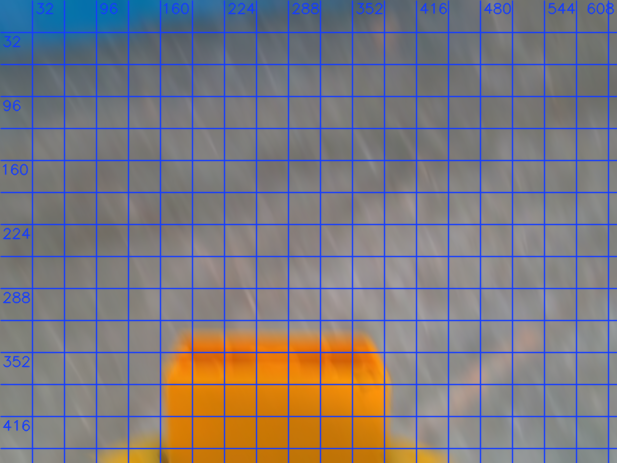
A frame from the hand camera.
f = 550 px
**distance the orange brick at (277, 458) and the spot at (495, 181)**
Roughly 231 mm.

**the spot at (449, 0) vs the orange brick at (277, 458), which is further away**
The spot at (449, 0).

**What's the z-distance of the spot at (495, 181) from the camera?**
Roughly 278 mm.

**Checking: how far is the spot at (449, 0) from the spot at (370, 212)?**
Roughly 125 mm.

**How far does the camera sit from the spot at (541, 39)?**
Roughly 303 mm.

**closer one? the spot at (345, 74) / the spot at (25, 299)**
The spot at (25, 299).

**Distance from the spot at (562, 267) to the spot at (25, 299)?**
Roughly 251 mm.

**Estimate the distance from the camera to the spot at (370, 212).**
Roughly 264 mm.

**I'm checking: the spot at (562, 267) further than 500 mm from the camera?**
No.

